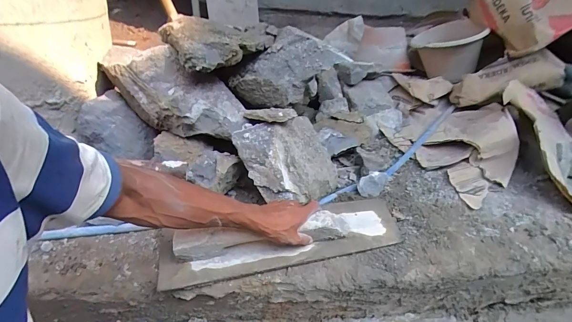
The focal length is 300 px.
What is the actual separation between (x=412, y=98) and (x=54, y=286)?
1.07 metres

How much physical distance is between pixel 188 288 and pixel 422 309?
53.3 centimetres

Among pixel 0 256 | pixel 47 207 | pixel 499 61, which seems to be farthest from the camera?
pixel 499 61

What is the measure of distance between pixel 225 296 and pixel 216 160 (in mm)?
292

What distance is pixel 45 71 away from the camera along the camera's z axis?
2.104ft

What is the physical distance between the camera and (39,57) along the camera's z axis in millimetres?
625

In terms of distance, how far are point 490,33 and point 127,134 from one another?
3.597ft

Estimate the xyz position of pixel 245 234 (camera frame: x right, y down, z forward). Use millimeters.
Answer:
(-76, 137, 566)

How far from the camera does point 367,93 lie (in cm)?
101.5

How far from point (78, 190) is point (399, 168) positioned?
781 millimetres

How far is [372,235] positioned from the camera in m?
0.65

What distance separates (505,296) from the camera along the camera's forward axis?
71.8 cm

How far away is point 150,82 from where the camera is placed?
67.3cm

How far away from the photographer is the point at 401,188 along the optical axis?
81.9 cm

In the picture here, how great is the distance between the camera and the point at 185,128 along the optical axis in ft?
2.23

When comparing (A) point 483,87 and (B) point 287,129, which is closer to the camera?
(B) point 287,129

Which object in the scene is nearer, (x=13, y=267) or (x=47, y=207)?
(x=13, y=267)

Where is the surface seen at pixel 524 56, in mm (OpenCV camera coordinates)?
(719, -314, 917)

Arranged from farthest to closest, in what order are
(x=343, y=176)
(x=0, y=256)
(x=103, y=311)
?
(x=343, y=176) > (x=103, y=311) > (x=0, y=256)

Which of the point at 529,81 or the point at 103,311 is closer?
the point at 103,311

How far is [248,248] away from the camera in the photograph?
23.64 inches

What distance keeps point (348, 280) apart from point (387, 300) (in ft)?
0.46

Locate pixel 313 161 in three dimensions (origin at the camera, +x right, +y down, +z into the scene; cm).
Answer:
(6.5, 0.2, 71.2)
